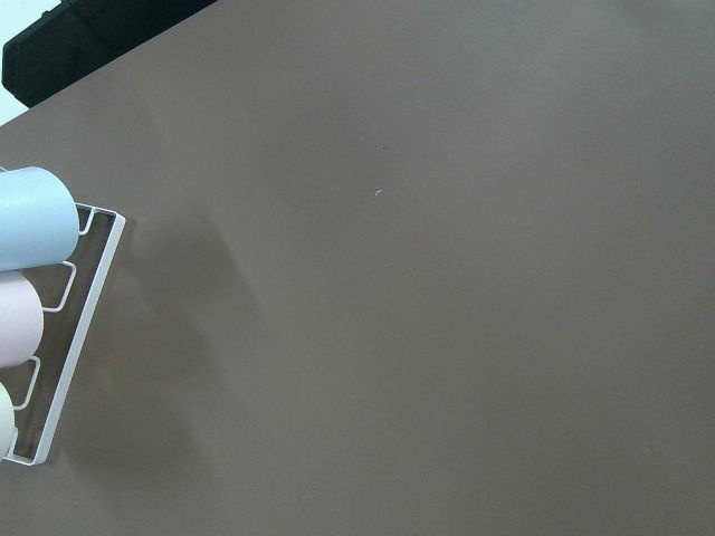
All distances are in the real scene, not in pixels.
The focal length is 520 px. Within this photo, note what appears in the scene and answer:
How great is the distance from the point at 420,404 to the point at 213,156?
29.4 cm

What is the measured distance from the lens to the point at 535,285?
1.409 feet

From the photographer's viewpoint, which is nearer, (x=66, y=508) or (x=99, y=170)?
(x=66, y=508)

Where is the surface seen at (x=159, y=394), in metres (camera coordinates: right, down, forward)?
(-0.169, 0.105, 0.441)

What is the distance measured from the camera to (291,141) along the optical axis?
0.49 metres

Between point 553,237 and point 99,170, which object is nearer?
point 553,237

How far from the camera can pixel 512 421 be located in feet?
1.33

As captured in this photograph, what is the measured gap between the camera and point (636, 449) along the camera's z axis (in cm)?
39.1

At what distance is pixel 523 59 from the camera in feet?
1.58

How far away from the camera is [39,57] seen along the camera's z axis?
514 millimetres

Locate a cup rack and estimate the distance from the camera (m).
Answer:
(78, 340), 0.455 m

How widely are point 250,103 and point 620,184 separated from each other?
343mm

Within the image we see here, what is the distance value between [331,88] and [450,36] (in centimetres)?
12.4

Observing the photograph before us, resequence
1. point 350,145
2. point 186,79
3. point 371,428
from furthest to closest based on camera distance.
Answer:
1. point 186,79
2. point 350,145
3. point 371,428

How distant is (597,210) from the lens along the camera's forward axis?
0.44m

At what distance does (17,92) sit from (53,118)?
0.164 ft

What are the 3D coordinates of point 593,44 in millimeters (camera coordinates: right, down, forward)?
(217, -209, 476)

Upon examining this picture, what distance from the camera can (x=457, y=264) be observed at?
441mm
